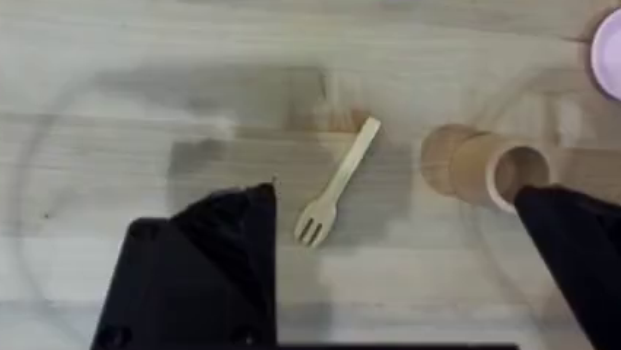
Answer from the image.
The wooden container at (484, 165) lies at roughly 40 cm from the camera.
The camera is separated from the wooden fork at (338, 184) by 43 cm.
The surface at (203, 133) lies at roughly 41 cm from the camera.
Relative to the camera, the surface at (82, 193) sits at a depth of 39 cm.
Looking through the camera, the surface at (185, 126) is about 40 cm away.
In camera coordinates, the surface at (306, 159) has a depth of 42 cm.
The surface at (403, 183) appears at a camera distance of 44 cm.
